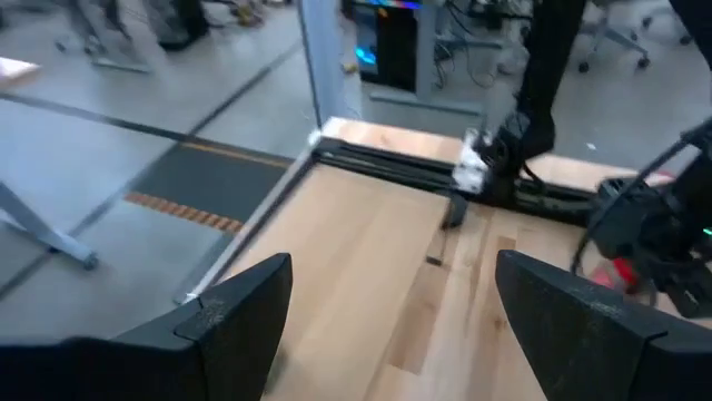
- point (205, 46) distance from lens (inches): 136.4
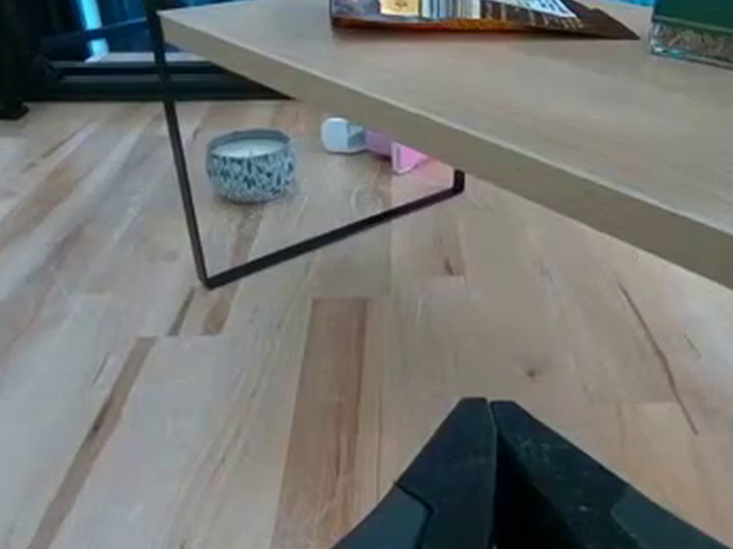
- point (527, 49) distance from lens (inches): 10.7
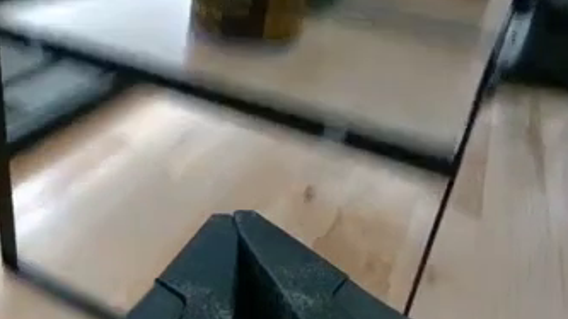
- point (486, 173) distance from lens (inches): 19.2
